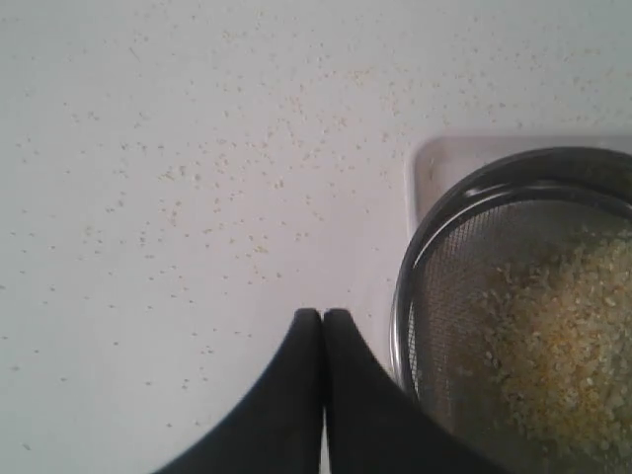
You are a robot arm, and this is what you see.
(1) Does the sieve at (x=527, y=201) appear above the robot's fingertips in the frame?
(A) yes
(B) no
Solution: A
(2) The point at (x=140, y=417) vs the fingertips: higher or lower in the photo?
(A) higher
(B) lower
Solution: B
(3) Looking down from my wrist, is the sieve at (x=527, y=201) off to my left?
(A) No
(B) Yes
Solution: A
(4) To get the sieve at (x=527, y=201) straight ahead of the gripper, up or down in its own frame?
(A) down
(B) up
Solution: A
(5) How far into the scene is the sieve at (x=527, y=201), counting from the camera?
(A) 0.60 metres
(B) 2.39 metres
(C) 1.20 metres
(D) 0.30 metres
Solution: D
